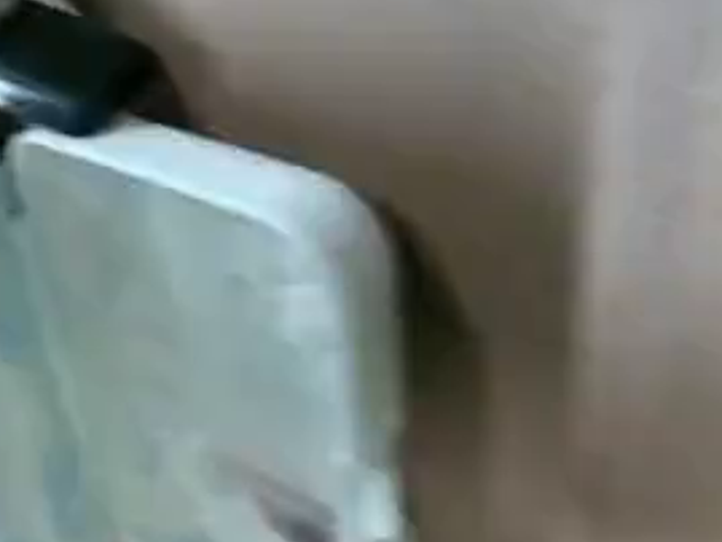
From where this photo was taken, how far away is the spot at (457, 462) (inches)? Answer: 6.6 in
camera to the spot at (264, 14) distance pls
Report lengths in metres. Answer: 0.149 m
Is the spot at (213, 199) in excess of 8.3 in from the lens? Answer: No
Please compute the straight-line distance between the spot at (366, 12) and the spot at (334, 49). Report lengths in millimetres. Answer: 9 mm
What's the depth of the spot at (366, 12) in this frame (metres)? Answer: 0.137 m
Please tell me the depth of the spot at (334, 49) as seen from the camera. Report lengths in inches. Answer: 5.6 in
